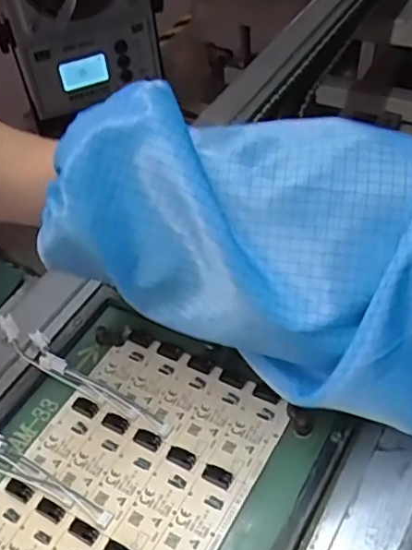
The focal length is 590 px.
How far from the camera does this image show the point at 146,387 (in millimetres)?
378

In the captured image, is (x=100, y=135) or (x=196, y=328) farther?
(x=196, y=328)

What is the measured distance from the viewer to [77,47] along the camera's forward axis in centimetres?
60.5

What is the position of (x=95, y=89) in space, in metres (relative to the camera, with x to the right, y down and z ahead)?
(-0.120, -0.197, 0.642)

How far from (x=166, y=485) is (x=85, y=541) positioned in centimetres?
5.5

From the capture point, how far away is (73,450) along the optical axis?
0.347 m

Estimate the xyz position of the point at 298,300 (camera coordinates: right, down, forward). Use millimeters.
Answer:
(41, 12, 271)

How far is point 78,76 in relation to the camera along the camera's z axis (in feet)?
2.069

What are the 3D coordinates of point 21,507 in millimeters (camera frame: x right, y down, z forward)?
(-106, 133, 321)

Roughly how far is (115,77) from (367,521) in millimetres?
514

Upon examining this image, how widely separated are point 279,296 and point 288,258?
18 millimetres

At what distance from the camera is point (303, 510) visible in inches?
12.31

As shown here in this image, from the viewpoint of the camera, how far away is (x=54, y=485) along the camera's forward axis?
325 mm

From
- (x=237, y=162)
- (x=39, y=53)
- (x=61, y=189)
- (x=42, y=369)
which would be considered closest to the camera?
(x=61, y=189)

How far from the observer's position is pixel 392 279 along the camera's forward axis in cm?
26.3

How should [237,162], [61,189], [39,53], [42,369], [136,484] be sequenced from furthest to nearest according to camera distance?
1. [39,53]
2. [42,369]
3. [136,484]
4. [237,162]
5. [61,189]

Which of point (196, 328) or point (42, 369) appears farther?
point (42, 369)

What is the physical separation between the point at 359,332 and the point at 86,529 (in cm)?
18.1

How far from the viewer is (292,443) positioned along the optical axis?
347 millimetres

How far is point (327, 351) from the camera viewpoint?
0.918ft

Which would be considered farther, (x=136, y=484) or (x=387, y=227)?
(x=136, y=484)

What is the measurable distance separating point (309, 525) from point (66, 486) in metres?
0.136

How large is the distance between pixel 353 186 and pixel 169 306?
0.328ft
